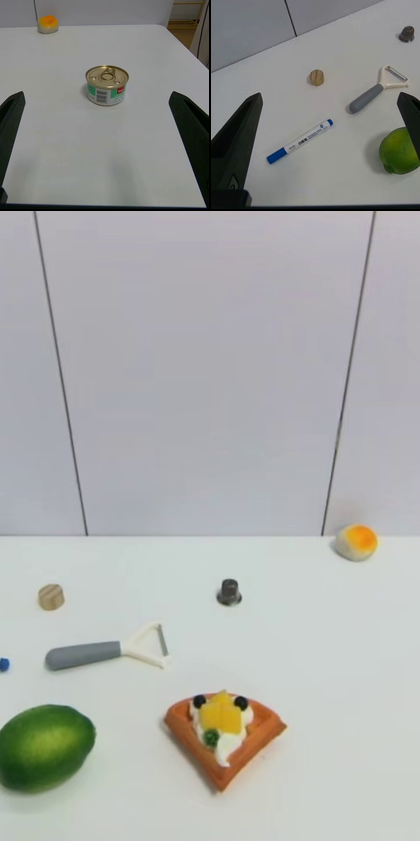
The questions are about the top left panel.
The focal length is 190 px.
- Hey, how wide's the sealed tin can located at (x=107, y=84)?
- 62 millimeters
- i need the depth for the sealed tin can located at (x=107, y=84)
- 296 millimeters
